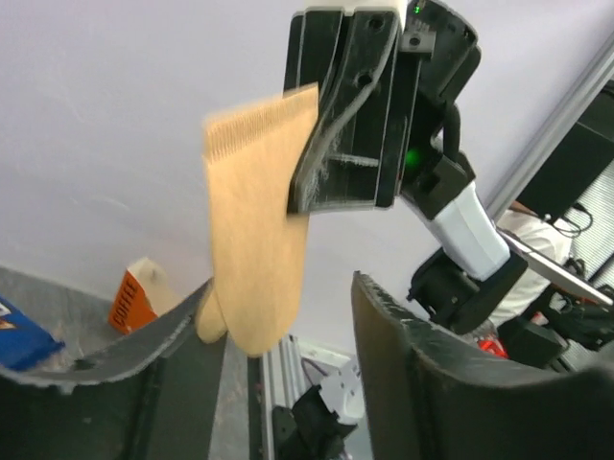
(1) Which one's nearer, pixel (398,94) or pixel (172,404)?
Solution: pixel (172,404)
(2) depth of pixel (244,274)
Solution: 13.0 centimetres
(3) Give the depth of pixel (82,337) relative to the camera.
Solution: 65.7 centimetres
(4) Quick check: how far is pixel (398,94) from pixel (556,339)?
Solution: 357.9 centimetres
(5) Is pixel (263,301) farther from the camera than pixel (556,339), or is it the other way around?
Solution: pixel (556,339)
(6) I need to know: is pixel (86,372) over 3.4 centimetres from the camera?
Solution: yes
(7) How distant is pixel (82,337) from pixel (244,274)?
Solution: 65.0 centimetres
